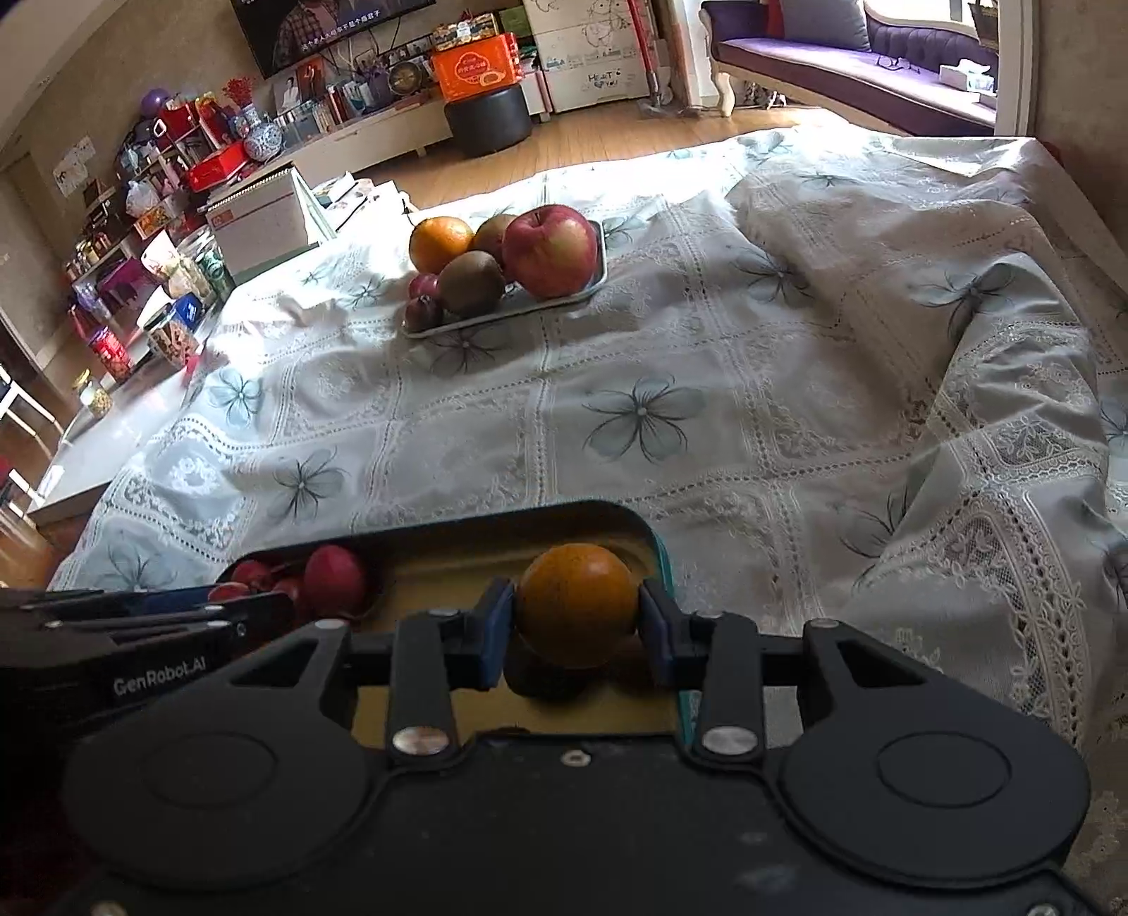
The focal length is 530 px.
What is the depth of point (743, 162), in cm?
64.8
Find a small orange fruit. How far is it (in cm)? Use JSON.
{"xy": [577, 596], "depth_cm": 12.2}
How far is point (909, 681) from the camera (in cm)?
6.4
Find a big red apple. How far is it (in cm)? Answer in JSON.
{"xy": [550, 252], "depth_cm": 37.3}
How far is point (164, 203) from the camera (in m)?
2.405
